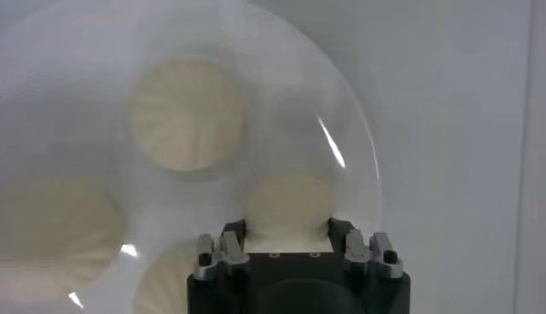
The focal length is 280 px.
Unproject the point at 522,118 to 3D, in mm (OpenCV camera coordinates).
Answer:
(288, -49, 328)

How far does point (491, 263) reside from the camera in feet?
1.065

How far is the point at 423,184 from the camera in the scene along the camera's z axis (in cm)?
29.5

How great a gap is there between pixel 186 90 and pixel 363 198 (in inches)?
7.44

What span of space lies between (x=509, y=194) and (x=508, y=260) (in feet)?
0.256

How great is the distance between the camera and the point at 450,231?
307 mm

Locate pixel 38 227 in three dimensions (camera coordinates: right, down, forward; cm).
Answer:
(-19.0, 5.4, 22.4)

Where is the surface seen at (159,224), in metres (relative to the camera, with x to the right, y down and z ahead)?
(-0.100, 0.055, 0.241)

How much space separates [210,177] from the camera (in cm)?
24.6

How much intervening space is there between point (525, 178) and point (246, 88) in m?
0.336

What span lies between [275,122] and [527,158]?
0.998 feet

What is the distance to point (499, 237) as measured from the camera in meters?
0.327

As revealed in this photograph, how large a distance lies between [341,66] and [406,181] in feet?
0.438

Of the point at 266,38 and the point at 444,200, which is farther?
the point at 444,200

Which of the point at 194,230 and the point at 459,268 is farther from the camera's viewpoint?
the point at 459,268

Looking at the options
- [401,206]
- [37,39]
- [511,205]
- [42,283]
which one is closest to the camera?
[37,39]

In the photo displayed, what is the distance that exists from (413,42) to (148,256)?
1.053ft

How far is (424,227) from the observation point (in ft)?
0.976

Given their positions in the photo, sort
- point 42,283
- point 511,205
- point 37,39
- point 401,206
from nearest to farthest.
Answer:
point 37,39
point 42,283
point 401,206
point 511,205

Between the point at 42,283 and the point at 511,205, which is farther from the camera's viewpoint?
the point at 511,205

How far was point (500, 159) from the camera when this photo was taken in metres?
0.322

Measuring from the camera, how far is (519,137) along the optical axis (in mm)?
328

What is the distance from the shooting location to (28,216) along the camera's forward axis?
226 millimetres
